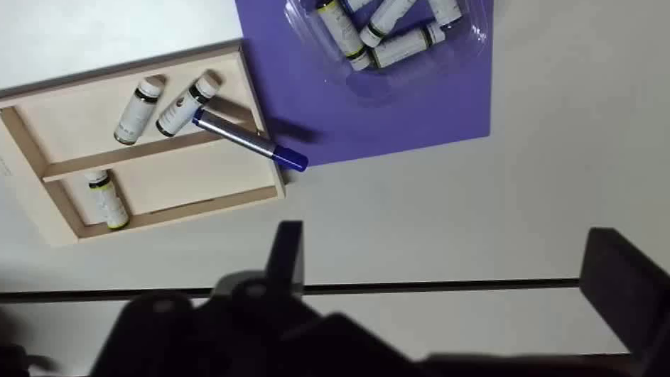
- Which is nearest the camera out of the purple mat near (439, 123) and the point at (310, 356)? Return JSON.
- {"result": "point at (310, 356)"}
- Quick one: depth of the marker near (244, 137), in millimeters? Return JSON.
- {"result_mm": 549}
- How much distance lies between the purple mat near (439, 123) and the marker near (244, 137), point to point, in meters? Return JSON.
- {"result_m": 0.226}
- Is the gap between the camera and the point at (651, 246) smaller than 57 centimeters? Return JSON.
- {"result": false}
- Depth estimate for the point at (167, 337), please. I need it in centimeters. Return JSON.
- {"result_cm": 9.9}
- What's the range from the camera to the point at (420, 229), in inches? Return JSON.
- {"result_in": 27.4}
